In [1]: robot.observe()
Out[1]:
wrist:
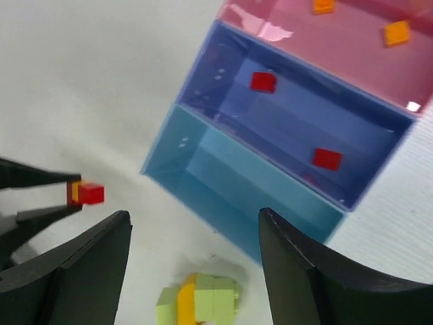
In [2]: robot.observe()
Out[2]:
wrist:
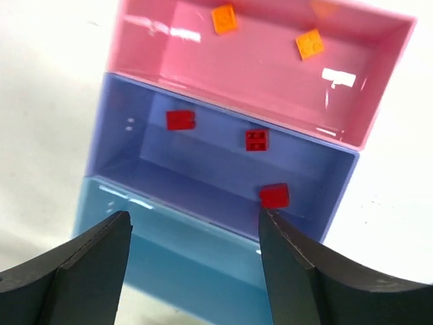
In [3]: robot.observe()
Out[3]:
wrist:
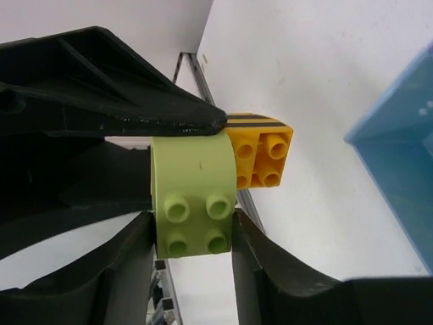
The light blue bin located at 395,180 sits 22.0 centimeters from the camera.
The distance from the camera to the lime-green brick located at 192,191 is 12.8 centimeters.
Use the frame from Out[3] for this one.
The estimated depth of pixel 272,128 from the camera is 14.6 centimeters.
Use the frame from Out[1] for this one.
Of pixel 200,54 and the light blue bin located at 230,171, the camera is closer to pixel 200,54.
